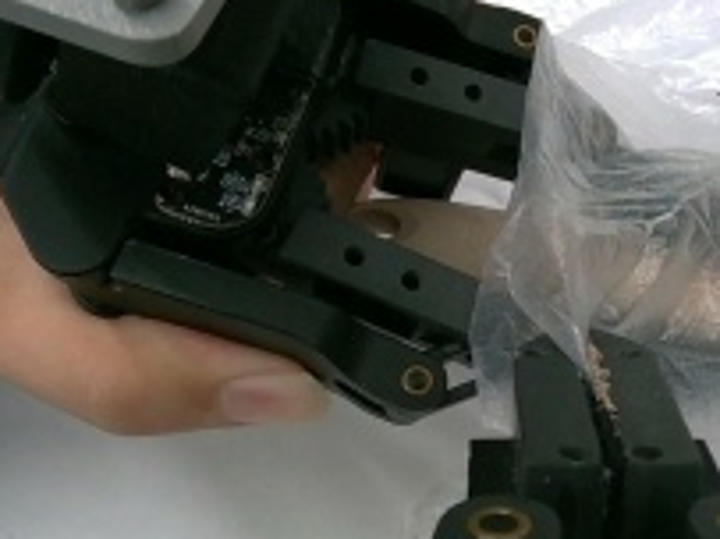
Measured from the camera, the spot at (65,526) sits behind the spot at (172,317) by 0.095 metres.
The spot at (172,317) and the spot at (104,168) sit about 0.028 metres from each other.
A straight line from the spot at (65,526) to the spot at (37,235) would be 0.138 metres long.
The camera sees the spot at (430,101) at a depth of 0.153 metres.
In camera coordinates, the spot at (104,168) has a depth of 0.140 metres.
